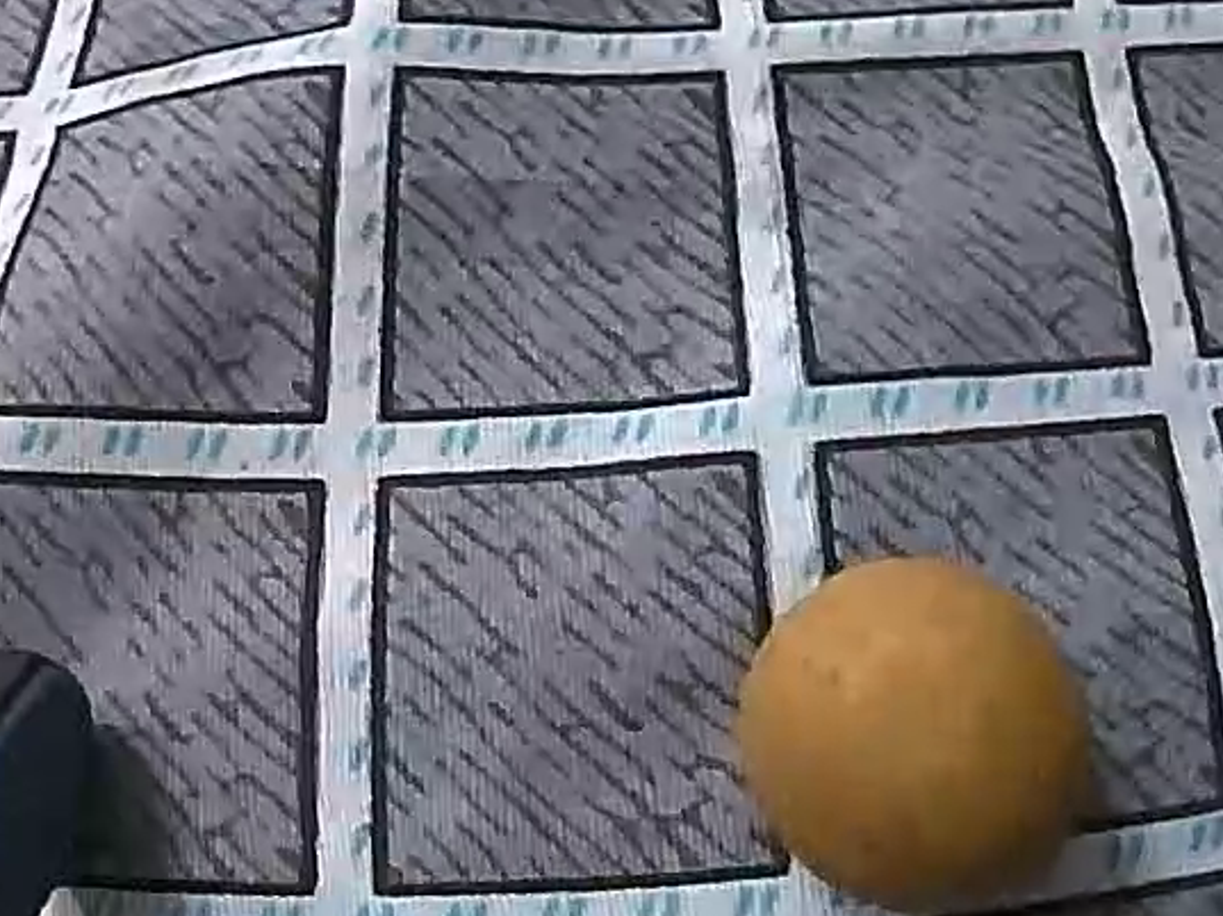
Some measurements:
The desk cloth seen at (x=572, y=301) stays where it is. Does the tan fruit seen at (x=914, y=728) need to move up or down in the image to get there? Up
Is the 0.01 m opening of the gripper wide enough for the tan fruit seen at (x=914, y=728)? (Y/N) N
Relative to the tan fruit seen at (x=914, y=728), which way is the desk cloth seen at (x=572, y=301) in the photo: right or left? Left
